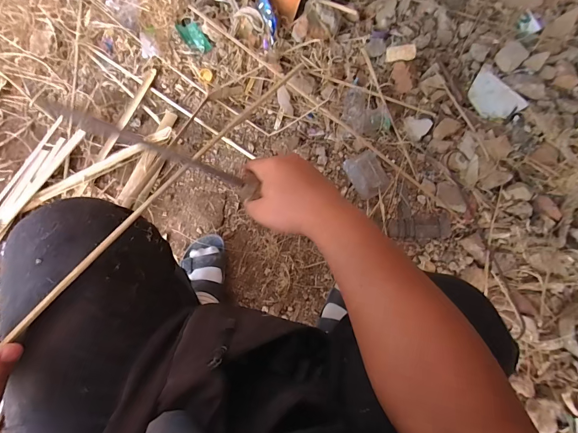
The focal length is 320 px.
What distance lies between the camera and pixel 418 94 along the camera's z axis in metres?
0.924

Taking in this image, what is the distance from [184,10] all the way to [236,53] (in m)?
0.198

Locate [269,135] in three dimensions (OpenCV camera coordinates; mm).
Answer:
(-56, -228, 897)

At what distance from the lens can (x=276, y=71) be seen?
3.005ft

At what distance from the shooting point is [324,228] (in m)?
0.305

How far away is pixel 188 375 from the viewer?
0.276 metres

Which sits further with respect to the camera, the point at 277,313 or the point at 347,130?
the point at 347,130

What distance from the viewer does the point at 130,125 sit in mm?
897

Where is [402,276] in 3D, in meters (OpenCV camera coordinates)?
(0.097, 0.051, 0.272)

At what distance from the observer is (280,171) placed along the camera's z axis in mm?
336

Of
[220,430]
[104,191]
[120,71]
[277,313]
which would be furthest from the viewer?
[120,71]

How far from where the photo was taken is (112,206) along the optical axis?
39.2 centimetres

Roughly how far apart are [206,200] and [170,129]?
21.7 centimetres

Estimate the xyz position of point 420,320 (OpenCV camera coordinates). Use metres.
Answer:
(0.107, 0.084, 0.259)

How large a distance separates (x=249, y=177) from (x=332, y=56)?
2.340 ft

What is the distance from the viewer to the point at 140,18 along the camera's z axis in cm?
93.3

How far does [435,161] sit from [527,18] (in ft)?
2.052

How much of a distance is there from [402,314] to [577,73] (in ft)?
3.967

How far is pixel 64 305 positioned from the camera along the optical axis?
0.327 m

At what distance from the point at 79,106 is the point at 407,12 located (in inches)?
40.85

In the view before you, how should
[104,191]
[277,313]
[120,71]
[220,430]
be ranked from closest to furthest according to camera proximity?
1. [220,430]
2. [277,313]
3. [104,191]
4. [120,71]

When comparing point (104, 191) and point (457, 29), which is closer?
point (104, 191)

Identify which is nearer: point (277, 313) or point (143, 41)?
point (277, 313)
